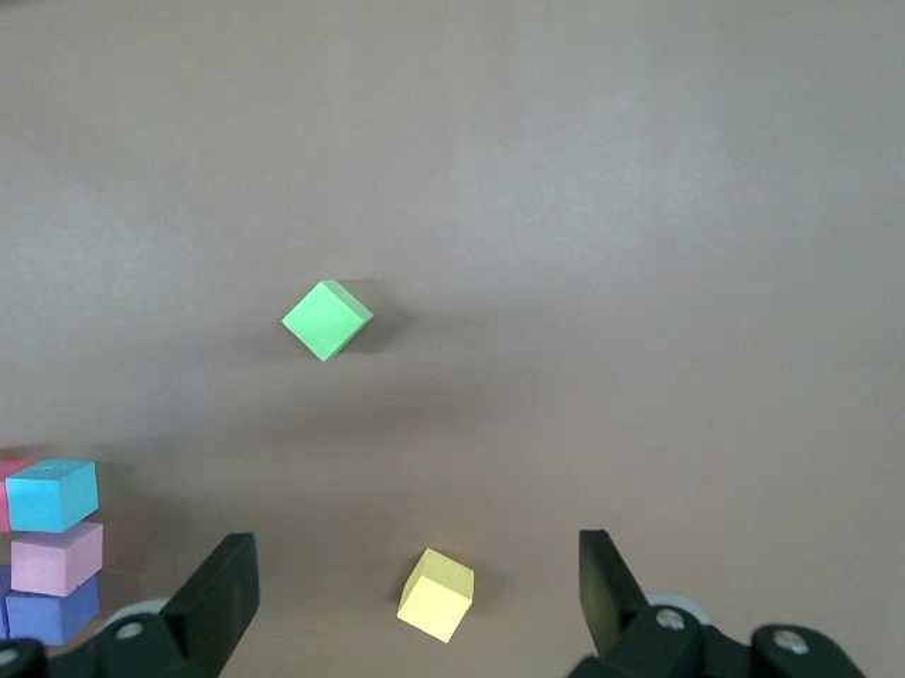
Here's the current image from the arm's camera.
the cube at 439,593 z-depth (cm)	59
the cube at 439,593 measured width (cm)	7
